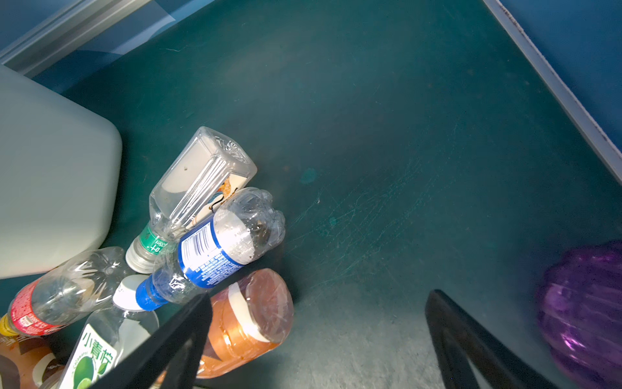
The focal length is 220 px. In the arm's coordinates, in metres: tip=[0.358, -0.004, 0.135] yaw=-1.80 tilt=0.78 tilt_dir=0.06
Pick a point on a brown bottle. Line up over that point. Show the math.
Brown bottle: pixel (248, 320)
Spot straight below the gripper: (345, 270)
Gap right in the picture ~ -0.063 m
Gap up in the picture ~ -0.027 m
Picture right, in the arm's axes = (cos(yaw), sin(yaw)) = (cos(-1.80), sin(-1.80)) = (-0.227, -0.974)
Picture up, in the arm's axes = (-sin(yaw), cos(yaw)) = (0.974, -0.227)
Move = gap right * picture right + gap up * picture up = -0.063 * (-0.227, -0.974) + (-0.027) * (0.974, -0.227) = (-0.012, 0.067) m
Target = tip + move = (0.358, -0.004) + (-0.012, 0.067) = (0.346, 0.063) m
Distance to move = sqrt((-0.012)**2 + 0.067**2) = 0.068 m
Lined up already (within 0.02 m)? 0.068 >= 0.02, so no
